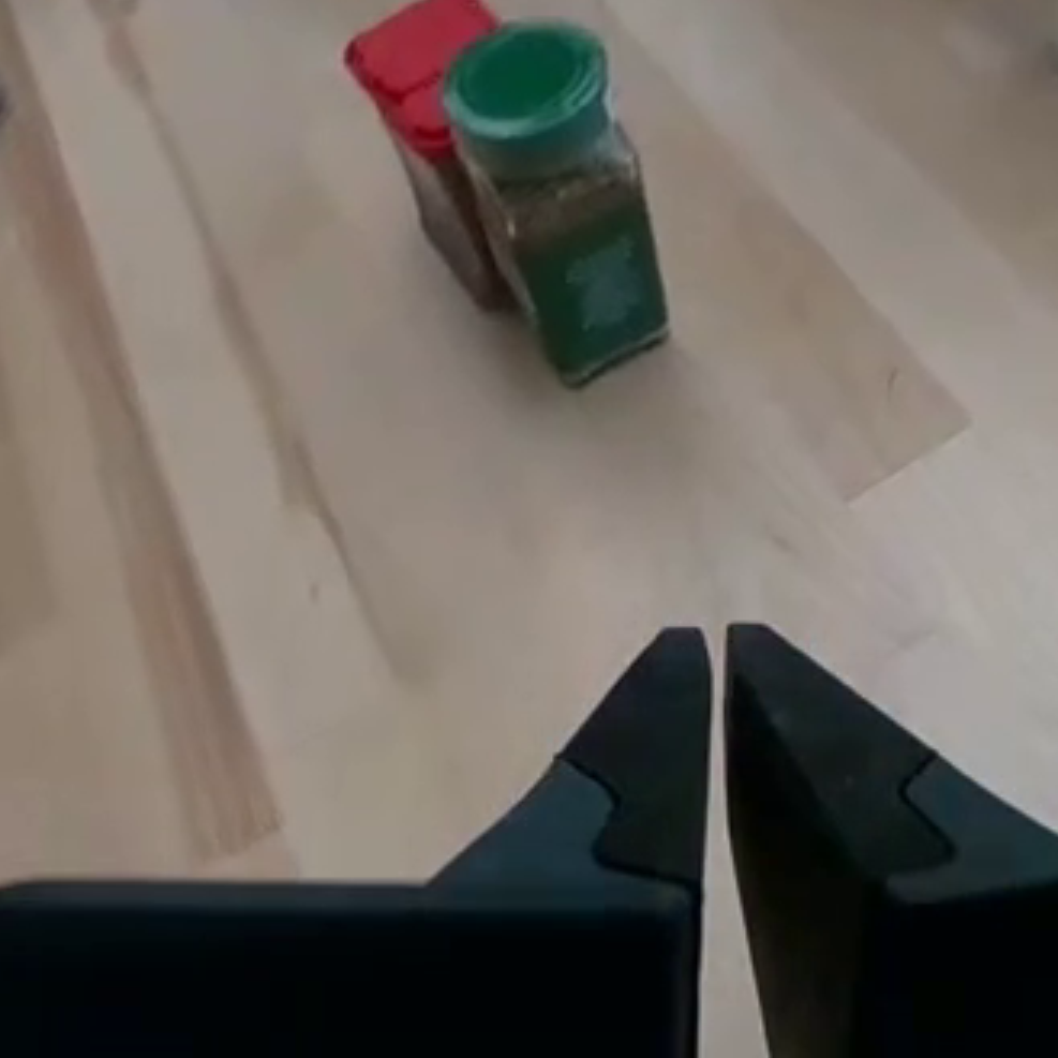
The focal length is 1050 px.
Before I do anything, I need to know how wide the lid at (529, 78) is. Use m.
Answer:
0.041
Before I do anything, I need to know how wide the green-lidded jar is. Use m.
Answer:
0.044
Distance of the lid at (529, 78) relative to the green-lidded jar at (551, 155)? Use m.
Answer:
0.022
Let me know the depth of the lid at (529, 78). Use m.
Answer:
0.269
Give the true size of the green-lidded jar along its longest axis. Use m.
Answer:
0.107
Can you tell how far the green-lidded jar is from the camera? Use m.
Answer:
0.265
